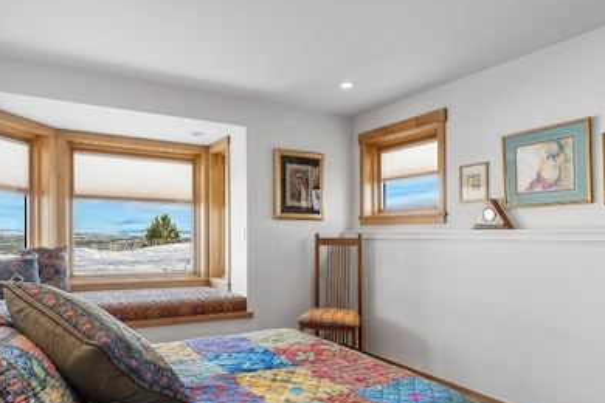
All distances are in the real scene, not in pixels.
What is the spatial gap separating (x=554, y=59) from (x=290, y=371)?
2651mm

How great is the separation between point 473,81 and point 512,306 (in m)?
1.72

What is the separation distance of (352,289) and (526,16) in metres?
2.65

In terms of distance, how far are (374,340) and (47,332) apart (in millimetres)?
3396

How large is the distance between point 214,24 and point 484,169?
2208 mm

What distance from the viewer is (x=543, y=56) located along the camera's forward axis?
314 cm

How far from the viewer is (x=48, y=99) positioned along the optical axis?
3.09 metres

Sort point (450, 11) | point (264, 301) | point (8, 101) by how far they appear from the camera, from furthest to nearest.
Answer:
point (264, 301) → point (8, 101) → point (450, 11)

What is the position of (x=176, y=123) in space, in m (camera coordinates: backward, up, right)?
(-3.84, 0.69, -1.15)

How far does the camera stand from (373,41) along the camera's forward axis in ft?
9.73

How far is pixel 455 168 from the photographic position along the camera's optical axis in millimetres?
3657

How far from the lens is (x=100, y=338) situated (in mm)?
1288

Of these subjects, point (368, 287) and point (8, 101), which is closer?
point (8, 101)

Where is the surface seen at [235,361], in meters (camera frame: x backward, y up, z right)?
(-1.98, -0.77, -0.33)

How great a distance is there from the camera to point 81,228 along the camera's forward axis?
4.08m

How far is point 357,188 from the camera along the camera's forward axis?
4.57m

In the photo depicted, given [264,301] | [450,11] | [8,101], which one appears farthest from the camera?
[264,301]

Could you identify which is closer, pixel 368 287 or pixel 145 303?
pixel 145 303

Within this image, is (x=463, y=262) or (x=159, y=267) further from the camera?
(x=159, y=267)

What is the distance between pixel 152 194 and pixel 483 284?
327cm

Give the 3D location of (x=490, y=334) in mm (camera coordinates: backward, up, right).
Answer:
(-3254, -988, 1365)

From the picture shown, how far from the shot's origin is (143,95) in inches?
137

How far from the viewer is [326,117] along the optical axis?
4.57 meters
